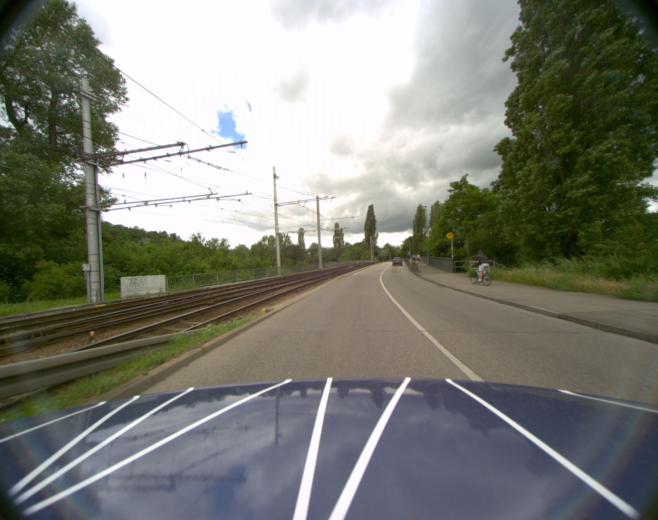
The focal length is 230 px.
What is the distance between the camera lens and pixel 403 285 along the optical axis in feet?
47.6

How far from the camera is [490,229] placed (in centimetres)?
2008

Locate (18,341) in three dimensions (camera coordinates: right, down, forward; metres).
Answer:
(-8.56, 2.17, 6.35)

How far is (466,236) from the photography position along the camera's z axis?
2418 cm

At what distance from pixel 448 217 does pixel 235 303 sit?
27.6m

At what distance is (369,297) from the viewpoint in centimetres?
1018

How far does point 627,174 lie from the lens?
10711 mm

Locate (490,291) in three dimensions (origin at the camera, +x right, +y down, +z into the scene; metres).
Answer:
(7.27, 1.29, 10.48)

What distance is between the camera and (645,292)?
689 centimetres

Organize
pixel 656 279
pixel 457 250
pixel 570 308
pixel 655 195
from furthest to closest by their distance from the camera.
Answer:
pixel 457 250
pixel 655 195
pixel 656 279
pixel 570 308

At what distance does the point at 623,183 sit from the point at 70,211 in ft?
113

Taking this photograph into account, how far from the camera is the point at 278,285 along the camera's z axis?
17.2m

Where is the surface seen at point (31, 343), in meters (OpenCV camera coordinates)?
(-8.45, 2.27, 6.53)

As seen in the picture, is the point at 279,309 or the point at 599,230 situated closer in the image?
the point at 279,309

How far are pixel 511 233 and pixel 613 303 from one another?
933 cm

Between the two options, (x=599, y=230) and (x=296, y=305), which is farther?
(x=599, y=230)

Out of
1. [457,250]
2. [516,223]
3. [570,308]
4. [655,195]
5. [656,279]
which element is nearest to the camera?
[570,308]

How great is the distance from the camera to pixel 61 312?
32.7ft

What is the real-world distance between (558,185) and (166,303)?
23601 mm

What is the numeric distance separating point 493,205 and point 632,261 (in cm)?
1762

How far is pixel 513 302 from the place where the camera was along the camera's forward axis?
8035 millimetres

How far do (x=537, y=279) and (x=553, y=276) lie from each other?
68 centimetres

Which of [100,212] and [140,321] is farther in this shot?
[100,212]
